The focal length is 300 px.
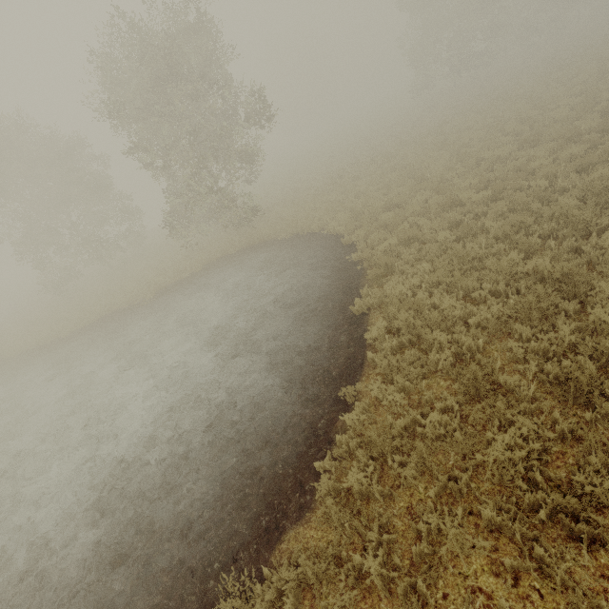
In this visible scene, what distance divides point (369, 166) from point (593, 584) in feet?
67.3

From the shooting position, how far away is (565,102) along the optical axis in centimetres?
1465

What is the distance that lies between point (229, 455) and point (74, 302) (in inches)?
869

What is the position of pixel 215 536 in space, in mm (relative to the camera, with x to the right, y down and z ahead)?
(-1499, 3903, 5129)

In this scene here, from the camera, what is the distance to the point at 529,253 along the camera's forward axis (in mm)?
7324

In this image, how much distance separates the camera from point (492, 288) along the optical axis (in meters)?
6.93

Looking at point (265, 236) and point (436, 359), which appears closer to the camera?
point (436, 359)

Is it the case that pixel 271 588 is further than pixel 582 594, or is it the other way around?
pixel 271 588

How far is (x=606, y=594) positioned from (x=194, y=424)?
735 centimetres

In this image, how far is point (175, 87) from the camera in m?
14.0

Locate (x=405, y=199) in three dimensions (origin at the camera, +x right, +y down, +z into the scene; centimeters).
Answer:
(426, -442, 1279)

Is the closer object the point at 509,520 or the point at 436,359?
the point at 509,520

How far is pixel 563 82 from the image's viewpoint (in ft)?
60.8

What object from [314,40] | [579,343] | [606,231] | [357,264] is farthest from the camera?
[314,40]

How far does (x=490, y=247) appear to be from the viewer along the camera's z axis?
8.17 m

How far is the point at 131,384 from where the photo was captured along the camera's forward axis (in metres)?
10.5

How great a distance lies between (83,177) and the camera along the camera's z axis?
2138 centimetres

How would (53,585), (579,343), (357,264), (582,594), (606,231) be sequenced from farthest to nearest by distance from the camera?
(357,264)
(606,231)
(53,585)
(579,343)
(582,594)

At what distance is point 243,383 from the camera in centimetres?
815

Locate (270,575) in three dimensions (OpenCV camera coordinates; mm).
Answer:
(-452, 3622, 4074)

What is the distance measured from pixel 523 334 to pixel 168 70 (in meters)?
17.2

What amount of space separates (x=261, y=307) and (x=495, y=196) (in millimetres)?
8944
